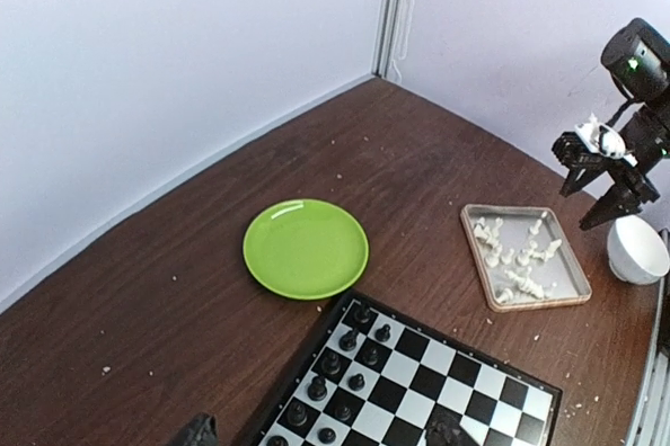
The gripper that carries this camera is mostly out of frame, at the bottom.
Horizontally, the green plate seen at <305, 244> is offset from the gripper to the left.
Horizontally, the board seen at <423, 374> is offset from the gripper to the right.
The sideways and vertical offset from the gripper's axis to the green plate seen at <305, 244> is 0.022 m to the left and 0.115 m down.
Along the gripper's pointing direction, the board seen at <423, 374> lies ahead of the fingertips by 0.211 m.
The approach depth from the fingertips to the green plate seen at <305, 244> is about 0.365 m.
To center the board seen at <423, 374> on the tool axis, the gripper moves 0.104 m to the right and 0.189 m down.
